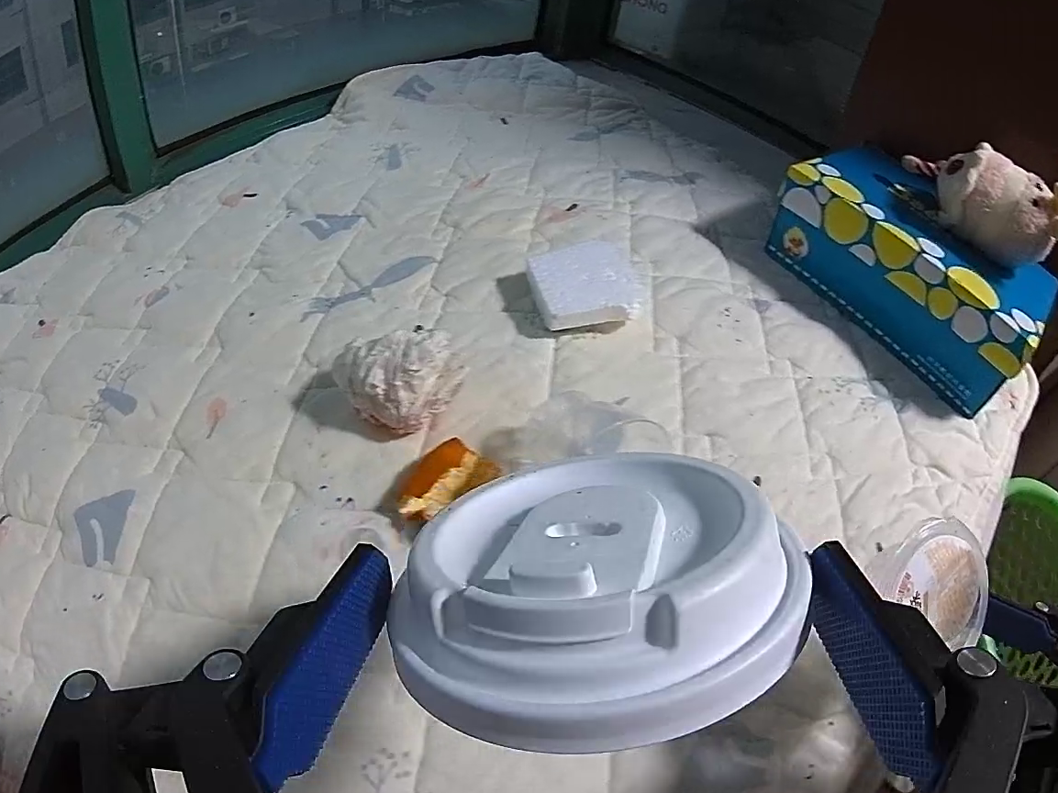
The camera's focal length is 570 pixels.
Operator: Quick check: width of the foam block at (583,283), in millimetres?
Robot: 65
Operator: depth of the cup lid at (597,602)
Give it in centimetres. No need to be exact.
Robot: 9
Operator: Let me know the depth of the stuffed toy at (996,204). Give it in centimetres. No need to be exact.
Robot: 31
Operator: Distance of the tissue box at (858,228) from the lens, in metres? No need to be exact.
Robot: 0.36
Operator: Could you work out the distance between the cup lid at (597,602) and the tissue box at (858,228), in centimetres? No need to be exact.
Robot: 36
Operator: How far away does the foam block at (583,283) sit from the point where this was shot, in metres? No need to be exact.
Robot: 0.35
